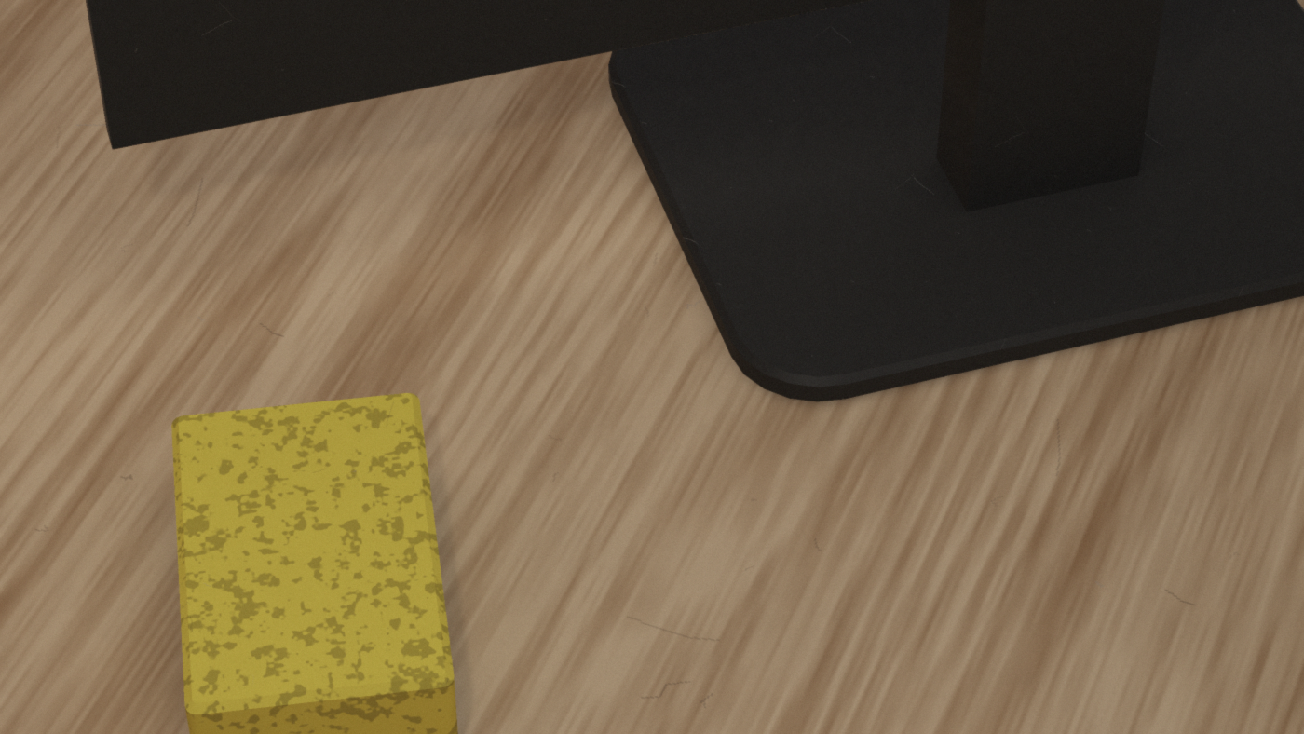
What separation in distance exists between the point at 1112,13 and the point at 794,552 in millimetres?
181

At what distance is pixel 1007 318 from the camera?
0.89m

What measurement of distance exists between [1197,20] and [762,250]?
6.88 inches

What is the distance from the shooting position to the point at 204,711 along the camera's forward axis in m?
0.77

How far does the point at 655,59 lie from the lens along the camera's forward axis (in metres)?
0.97

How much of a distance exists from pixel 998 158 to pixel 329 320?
200 millimetres

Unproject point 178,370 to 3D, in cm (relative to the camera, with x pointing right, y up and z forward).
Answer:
(-13.5, -0.1, 89.4)

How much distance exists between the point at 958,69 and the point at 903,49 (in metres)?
0.07

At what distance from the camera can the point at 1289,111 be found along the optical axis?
0.96 metres

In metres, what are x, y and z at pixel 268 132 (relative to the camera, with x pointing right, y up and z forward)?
(-0.118, 0.072, 0.965)

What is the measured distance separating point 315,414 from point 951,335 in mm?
184

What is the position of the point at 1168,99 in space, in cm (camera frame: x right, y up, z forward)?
(15.8, 8.2, 96.1)

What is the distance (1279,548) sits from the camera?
2.778ft

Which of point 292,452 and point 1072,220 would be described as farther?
point 1072,220

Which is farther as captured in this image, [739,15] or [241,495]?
[739,15]

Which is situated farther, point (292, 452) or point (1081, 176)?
point (1081, 176)

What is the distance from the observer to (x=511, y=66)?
869 mm

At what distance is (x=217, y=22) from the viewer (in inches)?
32.59

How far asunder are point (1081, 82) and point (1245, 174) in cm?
6.9

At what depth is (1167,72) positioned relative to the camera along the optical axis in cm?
97.0

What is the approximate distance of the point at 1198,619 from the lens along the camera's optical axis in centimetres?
82.9
